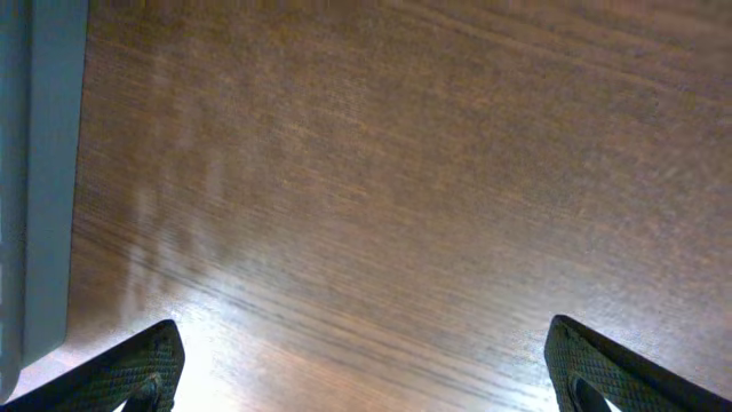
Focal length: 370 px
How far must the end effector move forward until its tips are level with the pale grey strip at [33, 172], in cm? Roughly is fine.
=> Still 10 centimetres.
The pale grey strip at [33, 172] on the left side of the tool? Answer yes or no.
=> yes
